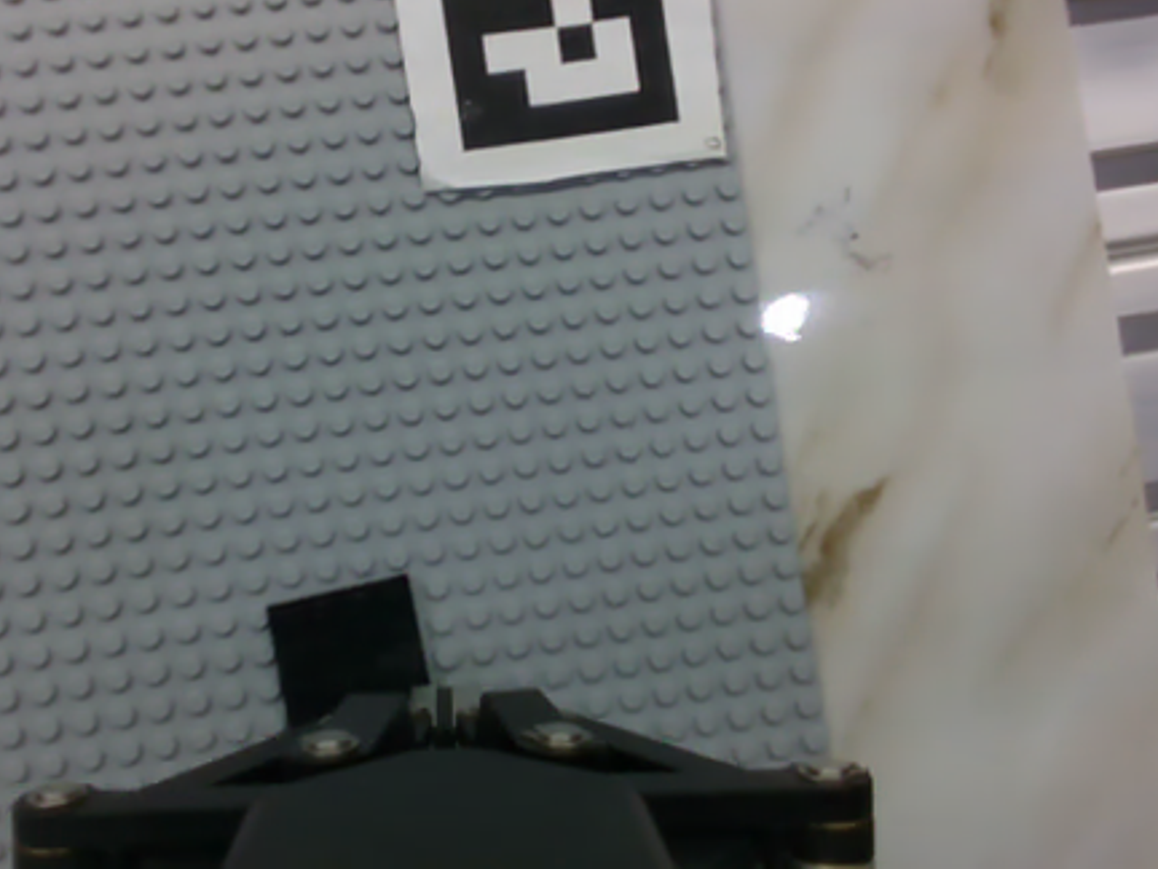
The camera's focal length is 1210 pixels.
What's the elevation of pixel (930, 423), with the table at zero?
It's 0.0 cm up.
